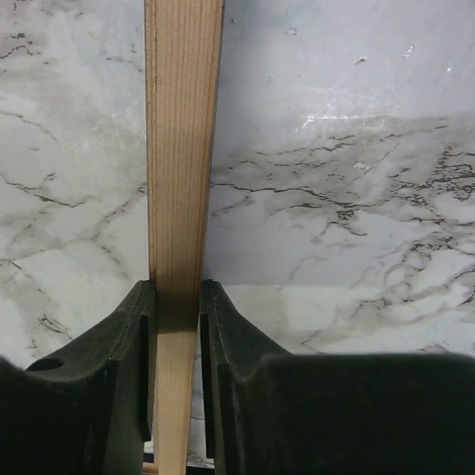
Query: hand lined up w/ the brown backing board seen at <181, 27> to within 45 millimetres? Yes or no?
Result: No
Query: Going 40 millimetres along the direction the fingers point: short of the brown backing board seen at <181, 27> still? Yes or no?
Result: No
